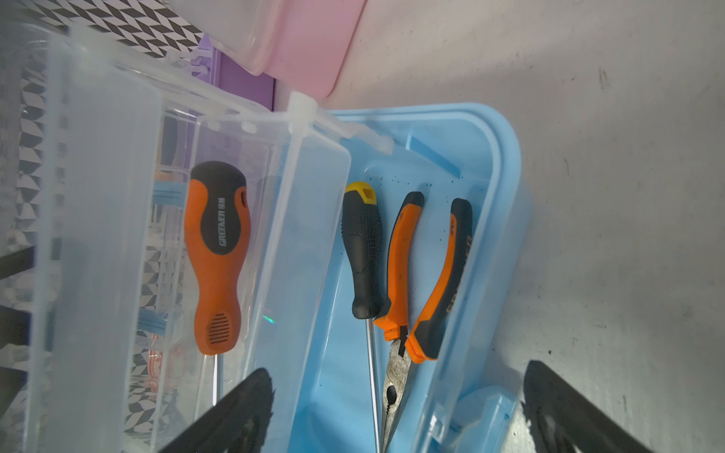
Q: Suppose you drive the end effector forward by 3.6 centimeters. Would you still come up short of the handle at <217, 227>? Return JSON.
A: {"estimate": true}
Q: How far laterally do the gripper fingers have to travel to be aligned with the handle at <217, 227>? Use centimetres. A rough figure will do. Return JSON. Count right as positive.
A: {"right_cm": -8}
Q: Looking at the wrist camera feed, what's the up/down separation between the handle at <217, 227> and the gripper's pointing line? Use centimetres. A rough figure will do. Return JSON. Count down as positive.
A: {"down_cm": -3}
